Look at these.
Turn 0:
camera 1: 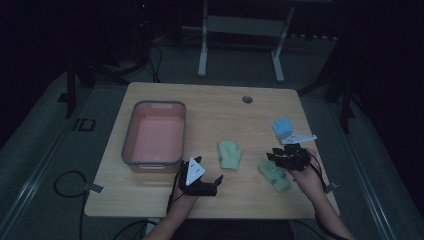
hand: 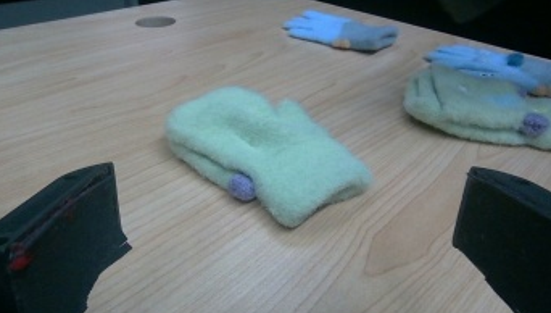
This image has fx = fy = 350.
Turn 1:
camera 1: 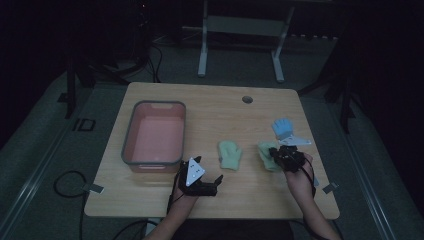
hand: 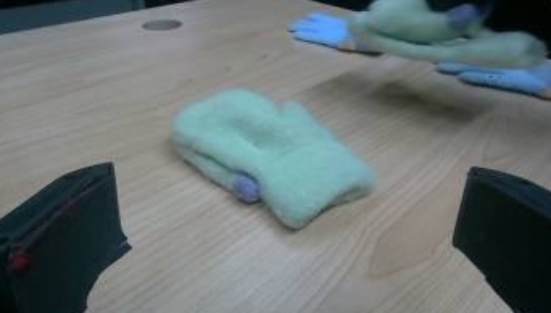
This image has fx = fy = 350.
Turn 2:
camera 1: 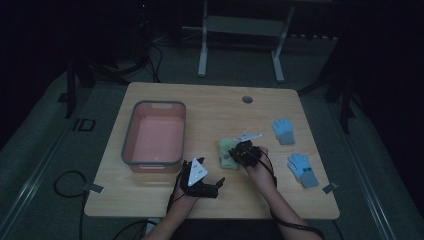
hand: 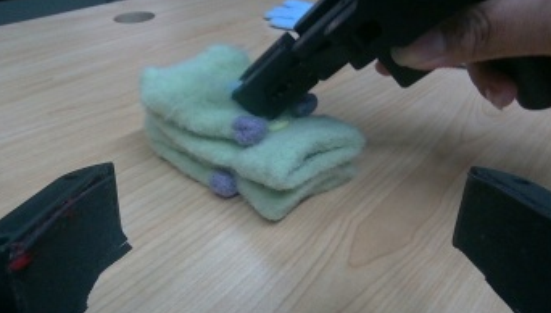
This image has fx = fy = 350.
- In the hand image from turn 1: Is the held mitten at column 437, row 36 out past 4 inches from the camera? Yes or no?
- yes
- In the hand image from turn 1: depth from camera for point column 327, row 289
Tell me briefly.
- Approximately 5.7 inches.
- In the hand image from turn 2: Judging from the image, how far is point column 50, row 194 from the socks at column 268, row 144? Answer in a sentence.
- My estimate is 4.2 inches.
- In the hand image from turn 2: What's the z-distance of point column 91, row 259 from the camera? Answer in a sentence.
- Its depth is about 2.9 inches.
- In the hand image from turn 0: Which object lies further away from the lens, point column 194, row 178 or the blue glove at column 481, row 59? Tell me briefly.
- The blue glove at column 481, row 59, I'd say.
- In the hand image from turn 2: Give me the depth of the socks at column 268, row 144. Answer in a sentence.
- The camera is 6.6 inches from the socks at column 268, row 144.
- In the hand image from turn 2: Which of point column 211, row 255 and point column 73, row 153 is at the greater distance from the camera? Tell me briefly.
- Point column 73, row 153, I'd say.
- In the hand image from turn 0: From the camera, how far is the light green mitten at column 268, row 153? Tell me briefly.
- Close to 7.5 inches.
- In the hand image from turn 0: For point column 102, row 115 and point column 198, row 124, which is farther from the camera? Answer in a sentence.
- It would be point column 102, row 115.
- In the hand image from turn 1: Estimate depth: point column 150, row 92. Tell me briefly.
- 11.3 inches, roughly.
